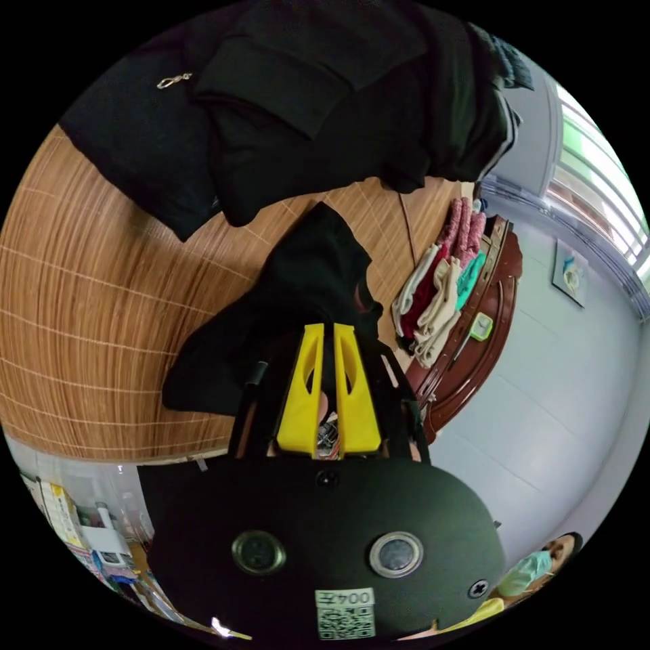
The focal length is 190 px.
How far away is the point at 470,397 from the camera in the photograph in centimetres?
93.3

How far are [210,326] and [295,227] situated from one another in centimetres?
14.9

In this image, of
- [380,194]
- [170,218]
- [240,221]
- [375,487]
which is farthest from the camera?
[380,194]

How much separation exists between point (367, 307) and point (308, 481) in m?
0.403

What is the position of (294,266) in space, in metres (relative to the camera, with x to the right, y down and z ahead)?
(-0.038, -0.078, 0.216)

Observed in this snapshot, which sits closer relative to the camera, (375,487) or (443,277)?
(375,487)

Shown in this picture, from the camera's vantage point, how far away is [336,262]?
0.250 m

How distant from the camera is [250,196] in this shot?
0.420ft

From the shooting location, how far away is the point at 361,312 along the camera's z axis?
0.417 m

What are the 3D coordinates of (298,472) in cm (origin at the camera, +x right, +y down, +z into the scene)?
(-0.9, 4.2, 4.8)

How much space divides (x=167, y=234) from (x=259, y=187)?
0.288 ft

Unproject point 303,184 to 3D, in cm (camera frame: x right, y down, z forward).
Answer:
(-2.4, -15.4, 16.4)

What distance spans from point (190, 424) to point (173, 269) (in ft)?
0.728

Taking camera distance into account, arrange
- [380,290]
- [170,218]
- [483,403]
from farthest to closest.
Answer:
1. [483,403]
2. [380,290]
3. [170,218]

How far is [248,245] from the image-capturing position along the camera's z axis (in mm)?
178

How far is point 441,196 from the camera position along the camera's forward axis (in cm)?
45.2

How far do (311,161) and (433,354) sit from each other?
2.525 feet

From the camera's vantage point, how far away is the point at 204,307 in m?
0.175

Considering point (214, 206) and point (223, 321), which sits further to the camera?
point (223, 321)

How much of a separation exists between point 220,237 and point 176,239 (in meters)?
0.043

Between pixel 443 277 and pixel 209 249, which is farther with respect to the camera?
pixel 443 277

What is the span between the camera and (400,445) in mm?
60

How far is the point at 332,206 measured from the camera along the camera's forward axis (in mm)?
226
